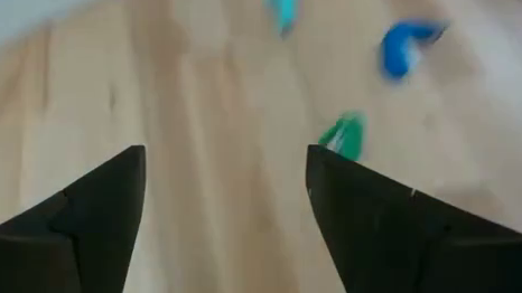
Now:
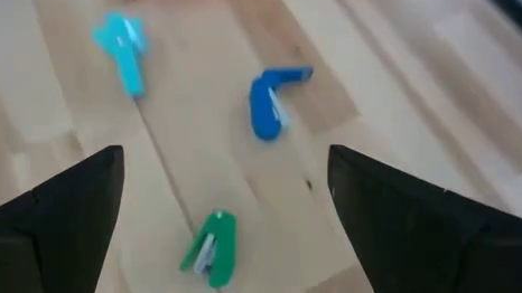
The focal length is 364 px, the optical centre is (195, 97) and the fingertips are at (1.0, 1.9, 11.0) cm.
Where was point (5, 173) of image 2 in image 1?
[174, 70]
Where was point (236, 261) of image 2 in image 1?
[362, 151]
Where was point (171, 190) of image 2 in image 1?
[305, 100]
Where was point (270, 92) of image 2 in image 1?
[402, 42]
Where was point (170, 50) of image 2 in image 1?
[316, 1]
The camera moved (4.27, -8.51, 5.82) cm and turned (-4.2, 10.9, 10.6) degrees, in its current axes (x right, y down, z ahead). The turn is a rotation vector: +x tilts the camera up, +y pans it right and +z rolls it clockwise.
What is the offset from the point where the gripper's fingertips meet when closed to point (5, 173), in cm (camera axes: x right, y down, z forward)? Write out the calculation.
Match in image 1: (174, 70)
Lens distortion: small
With the camera's turn undone = (174, 70) rotated by (4.2, -10.9, -10.6) degrees = (95, 53)
Disparity in y = 53 - 173 = -120 px
Pixels from centre = 53 - 97 = -44 px
Depth = (focal length * move down - pixels from centre * move ahead) / disparity = (364 * (-8.51) - (-44) * 5.82) / (-120) = (-3097.64 - (-256.08)) / (-120) = -2841.56 / (-120) = 23.7 cm
Right of the camera = (x - centre x) * depth / focal length = (5 - 195) * 23.7 / 364 = -12.4 cm
Down from the camera = (y - centre y) * depth / focal length = (173 - 97) * 23.7 / 364 = 4.9 cm
Offset = (right, down, depth) - fingertips = (-12.4, 4.9, 23.7) - (1.0, 1.9, 11.0) = (-13.4, 3.0, 12.7) cm
Between the fingers? no
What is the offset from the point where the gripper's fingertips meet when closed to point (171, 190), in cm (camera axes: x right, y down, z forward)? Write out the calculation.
Match in image 1: (305, 100)
Lens distortion: small
With the camera's turn undone = (305, 100) rotated by (4.2, -10.9, -10.6) degrees = (230, 60)
Disparity in y = 60 - 190 = -130 px
Pixels from centre = 60 - 97 = -37 px
Depth = (focal length * move down - pixels from centre * move ahead) / disparity = (364 * (-8.51) - (-37) * 5.82) / (-130) = (-3097.64 - (-215.34)) / (-130) = -2882.3 / (-130) = 22.2 cm
Right of the camera = (x - centre x) * depth / focal length = (171 - 195) * 22.2 / 364 = -1.5 cm
Down from the camera = (y - centre y) * depth / focal length = (190 - 97) * 22.2 / 364 = 5.7 cm
Offset = (right, down, depth) - fingertips = (-1.5, 5.7, 22.2) - (1.0, 1.9, 11.0) = (-2.5, 3.8, 11.2) cm
Between the fingers? no
